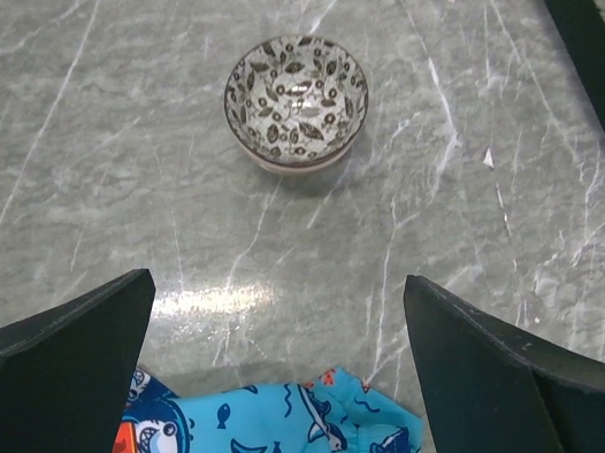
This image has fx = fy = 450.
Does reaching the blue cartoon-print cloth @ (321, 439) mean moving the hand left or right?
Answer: right
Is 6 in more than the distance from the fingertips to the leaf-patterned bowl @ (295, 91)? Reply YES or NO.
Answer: NO
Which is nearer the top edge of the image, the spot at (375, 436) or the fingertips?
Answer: the fingertips
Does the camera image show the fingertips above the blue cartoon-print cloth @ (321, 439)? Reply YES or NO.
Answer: YES
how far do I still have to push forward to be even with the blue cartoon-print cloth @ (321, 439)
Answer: 0.010 m
